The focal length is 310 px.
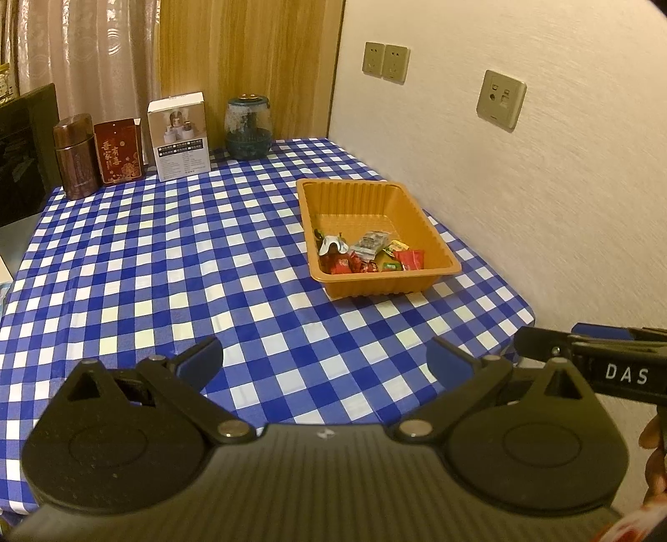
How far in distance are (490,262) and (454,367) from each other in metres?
0.500

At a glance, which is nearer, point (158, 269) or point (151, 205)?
point (158, 269)

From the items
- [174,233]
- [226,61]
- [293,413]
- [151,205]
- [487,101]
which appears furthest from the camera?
[226,61]

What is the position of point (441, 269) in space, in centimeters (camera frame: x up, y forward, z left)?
(-0.8, 40.8, -16.1)

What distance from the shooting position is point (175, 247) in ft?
1.612

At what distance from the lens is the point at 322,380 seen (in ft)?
1.108

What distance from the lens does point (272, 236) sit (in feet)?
1.756

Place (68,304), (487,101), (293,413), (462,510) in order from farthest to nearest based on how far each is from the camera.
(487,101) → (68,304) → (293,413) → (462,510)

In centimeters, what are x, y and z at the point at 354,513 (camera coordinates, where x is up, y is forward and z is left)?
(-4.0, 3.8, -0.5)

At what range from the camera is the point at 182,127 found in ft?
1.985

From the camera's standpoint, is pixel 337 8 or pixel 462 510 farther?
pixel 337 8

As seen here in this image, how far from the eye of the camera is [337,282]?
37.6cm

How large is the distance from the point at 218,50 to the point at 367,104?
42.1 cm

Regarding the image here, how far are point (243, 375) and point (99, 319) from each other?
0.233m

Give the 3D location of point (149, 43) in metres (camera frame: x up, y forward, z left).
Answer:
(1.064, 1.045, 0.850)

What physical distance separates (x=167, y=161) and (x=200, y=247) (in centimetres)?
30.1

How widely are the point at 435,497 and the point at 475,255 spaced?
22.71 inches

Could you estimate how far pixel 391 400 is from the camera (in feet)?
1.058

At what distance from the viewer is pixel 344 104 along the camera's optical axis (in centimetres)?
83.0

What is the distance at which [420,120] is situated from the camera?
598mm

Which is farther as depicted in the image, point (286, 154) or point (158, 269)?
point (286, 154)

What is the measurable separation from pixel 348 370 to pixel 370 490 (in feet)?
1.050

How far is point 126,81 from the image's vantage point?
110.9 centimetres
